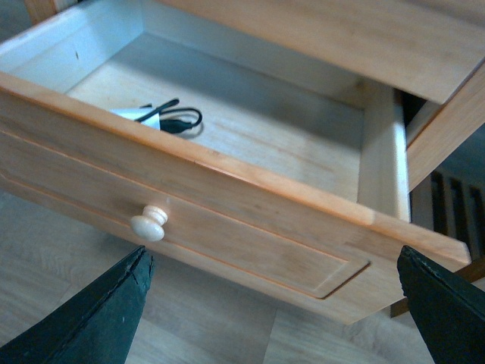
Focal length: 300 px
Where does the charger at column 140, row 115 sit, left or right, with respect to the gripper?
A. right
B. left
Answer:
B. left
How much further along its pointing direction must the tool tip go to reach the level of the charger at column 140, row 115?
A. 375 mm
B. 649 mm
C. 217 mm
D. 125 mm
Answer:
C. 217 mm
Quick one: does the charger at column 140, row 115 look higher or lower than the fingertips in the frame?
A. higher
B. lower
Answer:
A. higher
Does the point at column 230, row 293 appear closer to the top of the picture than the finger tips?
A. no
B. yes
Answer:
A. no
